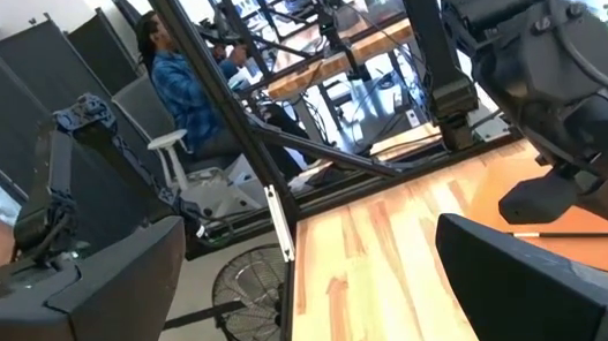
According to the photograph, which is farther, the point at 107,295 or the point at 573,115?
the point at 573,115

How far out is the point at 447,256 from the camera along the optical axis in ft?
0.346

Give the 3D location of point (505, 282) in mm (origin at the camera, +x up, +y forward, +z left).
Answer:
(-24, 83, -43)

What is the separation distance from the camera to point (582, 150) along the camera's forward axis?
1.106 ft

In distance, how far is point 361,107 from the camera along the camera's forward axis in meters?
3.049

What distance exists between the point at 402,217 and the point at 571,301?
24.55 inches

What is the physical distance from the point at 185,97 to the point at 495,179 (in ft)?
6.234

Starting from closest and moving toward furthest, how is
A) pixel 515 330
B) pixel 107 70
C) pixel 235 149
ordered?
pixel 515 330
pixel 235 149
pixel 107 70

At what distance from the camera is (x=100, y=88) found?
318.8 cm

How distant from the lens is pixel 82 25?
330.9cm

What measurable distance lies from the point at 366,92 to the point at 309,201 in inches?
93.07

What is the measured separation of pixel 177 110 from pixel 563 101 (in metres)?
2.157

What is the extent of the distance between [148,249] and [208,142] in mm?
2216

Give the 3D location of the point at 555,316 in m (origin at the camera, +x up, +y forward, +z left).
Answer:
(-0.027, 0.071, -0.046)

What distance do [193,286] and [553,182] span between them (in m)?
2.213

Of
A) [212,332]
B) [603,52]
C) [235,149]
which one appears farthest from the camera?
[235,149]

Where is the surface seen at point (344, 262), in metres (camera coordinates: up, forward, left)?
(-0.156, 0.646, -0.068)

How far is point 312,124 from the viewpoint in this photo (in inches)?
74.84

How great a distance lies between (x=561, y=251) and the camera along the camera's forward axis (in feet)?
1.615

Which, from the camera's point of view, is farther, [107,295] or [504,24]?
[504,24]

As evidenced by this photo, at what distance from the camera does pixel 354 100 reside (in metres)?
3.105

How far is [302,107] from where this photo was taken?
1848 millimetres

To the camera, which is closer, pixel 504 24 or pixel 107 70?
pixel 504 24
